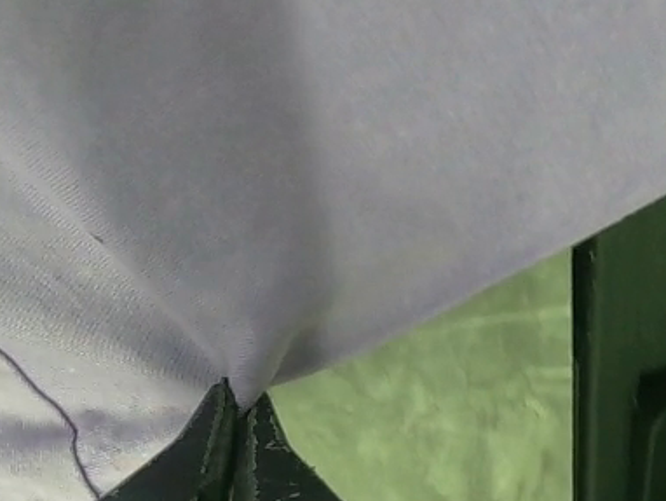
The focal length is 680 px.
- how far away is the point at x=126, y=452 from the camera in this shot
I need it in centimetres. Leave out the unit.
= 15.9
- I want to know how far the point at x=150, y=56 is from the camera. I need it in centimetres. Leave out the unit.
= 11.9
- Tell me the distance between the point at x=440, y=213 and the point at x=126, y=452. I need it in centimetres. Leave out the unit.
= 9.3
- How far are the point at x=82, y=182 and the point at x=222, y=355 from each other in centimetres? Leave out the unit.
= 4.6
- From where this photo was taken, how far away is the point at x=222, y=355 in centimetres? Leave out the unit.
= 14.4
- Could you estimate how far the point at x=440, y=213 is from the camera in centimetres? Leave out the unit.
= 13.3
- Could you estimate how much farther the point at x=337, y=440 is from the camera than the point at x=82, y=182 in centimetres? Leave out the unit.
= 4.0
- How far back from the lens is the point at x=283, y=234 in centimetres? Leave out the unit.
= 13.4
